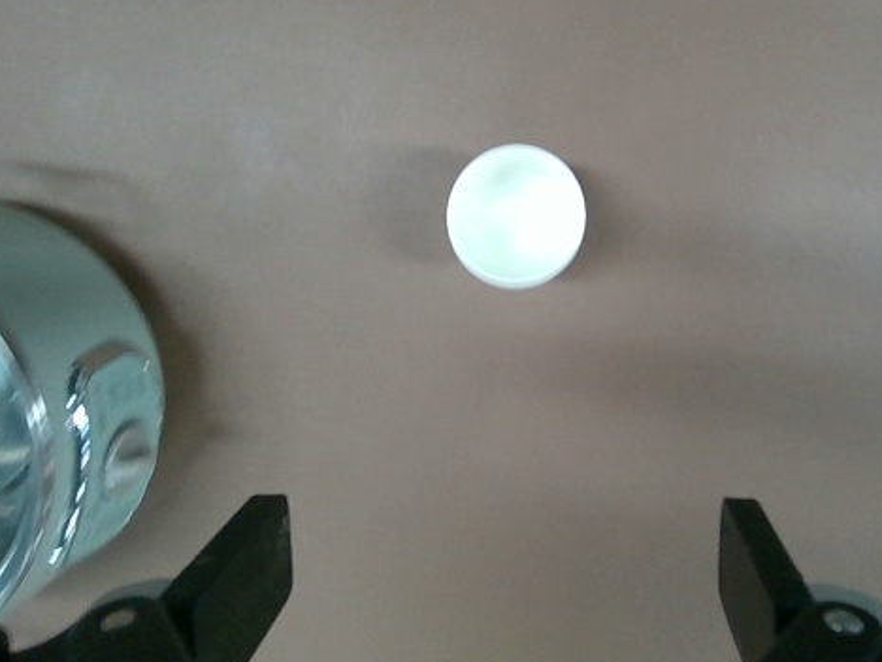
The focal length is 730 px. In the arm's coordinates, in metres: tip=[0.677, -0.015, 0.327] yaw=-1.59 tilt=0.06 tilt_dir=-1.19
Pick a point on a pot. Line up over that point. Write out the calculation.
Pot: pixel (34, 404)
Spot straight below the gripper: (508, 322)
Error right in the picture ≈ -0.230 m
Error up in the picture ≈ -0.015 m
Picture right, in the arm's axes = (cos(yaw), sin(yaw)) = (cos(-1.59), sin(-1.59)) = (-0.019, -1.000)
Picture up, in the arm's axes = (-sin(yaw), cos(yaw)) = (1.000, -0.019)
Move = error right × picture right + error up × picture up = -0.230 × (-0.019, -1.000) + (-0.015) × (1.000, -0.019) = (-0.011, 0.230) m
New position = tip + move = (0.677, -0.015) + (-0.011, 0.230) = (0.666, 0.215) m
Length of the move = √((-0.011)² + 0.230²) = 0.230 m
Lined up already (within 0.02 m)? 0.230 ≥ 0.02, so no
